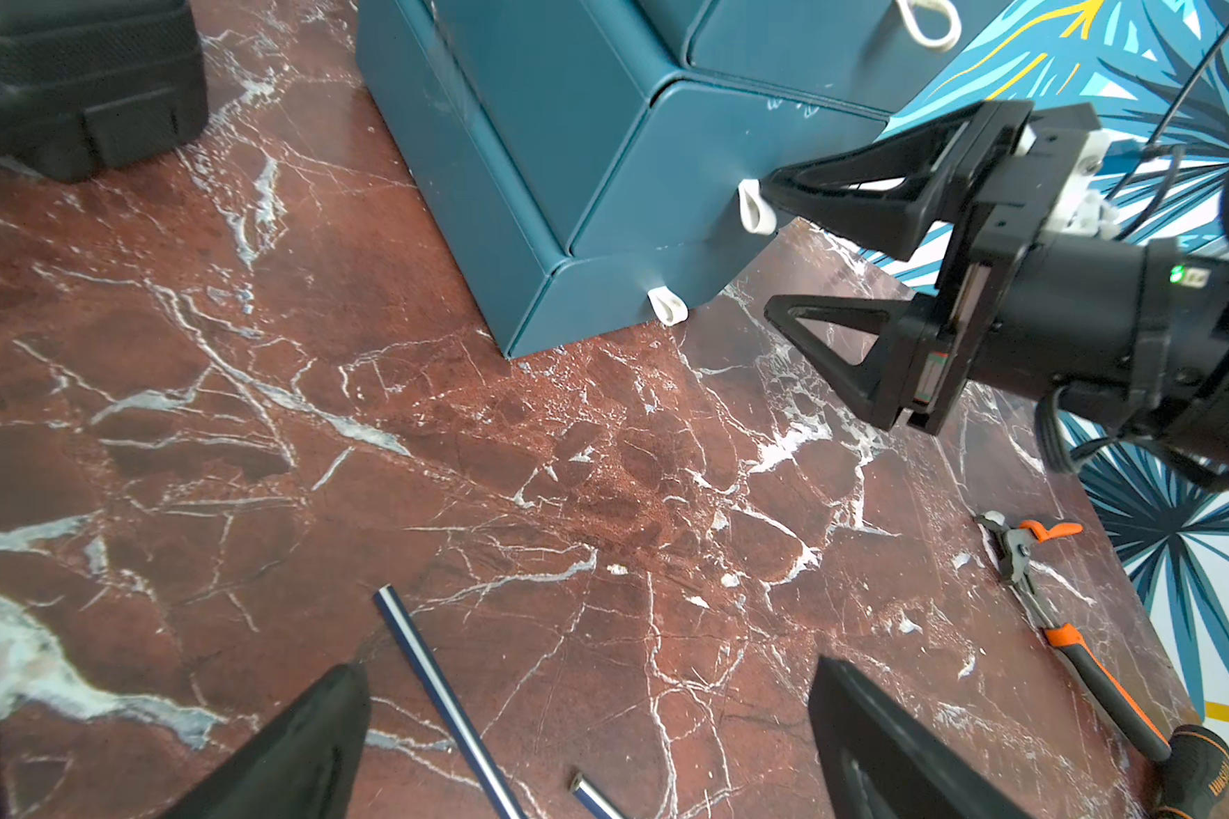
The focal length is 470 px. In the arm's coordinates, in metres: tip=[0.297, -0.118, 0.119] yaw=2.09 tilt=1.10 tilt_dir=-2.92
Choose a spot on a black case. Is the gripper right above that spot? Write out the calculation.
Black case: at (67, 85)
Where the gripper would land: (448, 698)
Error right in the picture ≈ -0.168 m
Error up in the picture ≈ 0.168 m
Picture right, in the arm's axes = (cos(yaw), sin(yaw)) = (cos(2.09), sin(2.09)) = (-0.496, 0.868)
Picture up, in the arm's axes = (-sin(yaw), cos(yaw)) = (-0.868, -0.496)
Move = error right × picture right + error up × picture up = -0.168 × (-0.496, 0.868) + 0.168 × (-0.868, -0.496) = (-0.062, -0.229) m
Goal = tip + move = (0.297, -0.118) + (-0.062, -0.229) = (0.235, -0.347) m
Distance to move = √((-0.062)² + (-0.229)²) = 0.237 m
Lined up (within 0.02 m)? 0.237 ≥ 0.02, so no
